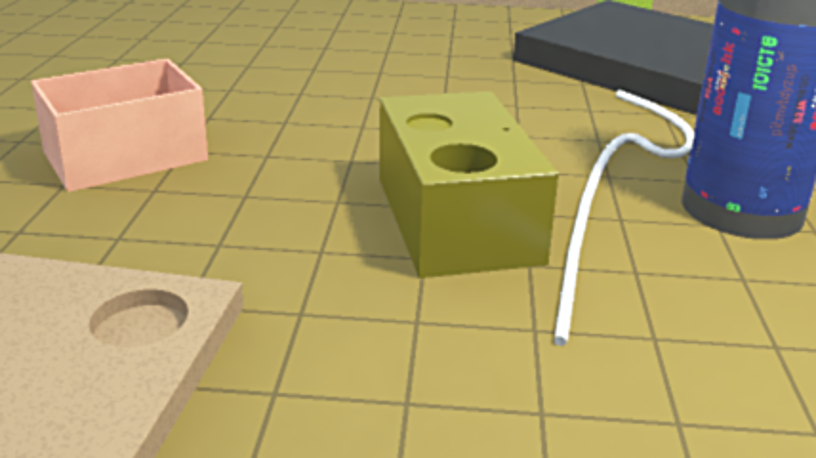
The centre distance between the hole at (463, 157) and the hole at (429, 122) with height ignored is 1.8 inches.
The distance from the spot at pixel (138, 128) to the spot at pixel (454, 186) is 8.1 inches.
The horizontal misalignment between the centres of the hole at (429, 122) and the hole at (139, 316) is 6.9 inches.
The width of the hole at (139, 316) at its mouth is 1.6 inches.
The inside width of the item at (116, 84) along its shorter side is 2.3 inches.
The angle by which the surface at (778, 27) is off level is 89 degrees.
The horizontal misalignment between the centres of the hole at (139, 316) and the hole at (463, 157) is 6.4 inches.
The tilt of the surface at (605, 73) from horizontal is 90 degrees.
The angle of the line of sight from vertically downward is 59 degrees.
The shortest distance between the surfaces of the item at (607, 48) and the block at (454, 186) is 7.0 inches.
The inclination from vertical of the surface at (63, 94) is 0 degrees.
